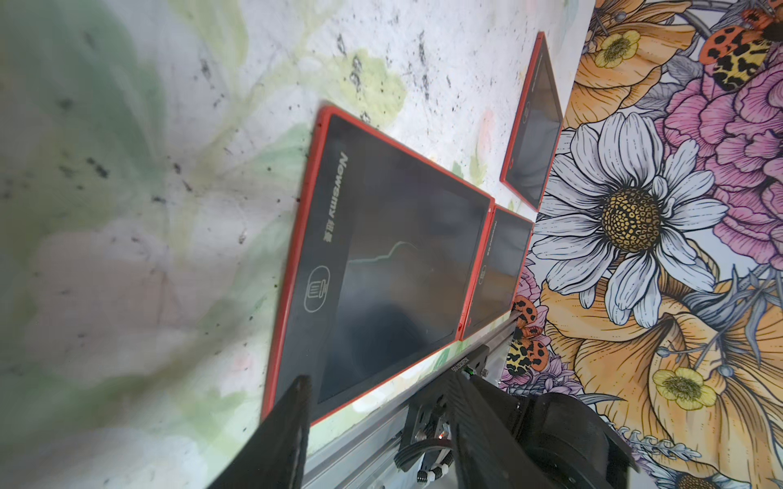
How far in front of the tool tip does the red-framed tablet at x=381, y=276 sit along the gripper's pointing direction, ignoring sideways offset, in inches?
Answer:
2.9 in
